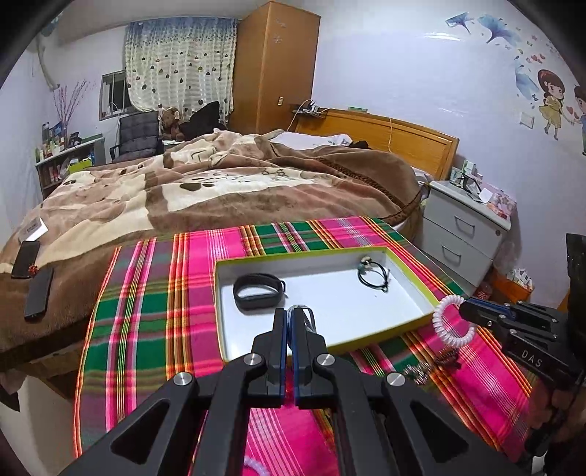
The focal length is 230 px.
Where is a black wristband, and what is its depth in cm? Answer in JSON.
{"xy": [267, 300], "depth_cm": 26.9}
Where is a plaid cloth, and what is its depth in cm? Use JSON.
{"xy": [151, 329], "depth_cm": 22.0}
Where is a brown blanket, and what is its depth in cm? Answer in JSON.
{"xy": [224, 179], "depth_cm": 81.3}
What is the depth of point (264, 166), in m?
1.070
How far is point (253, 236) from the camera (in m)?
0.410
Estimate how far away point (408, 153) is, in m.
1.158
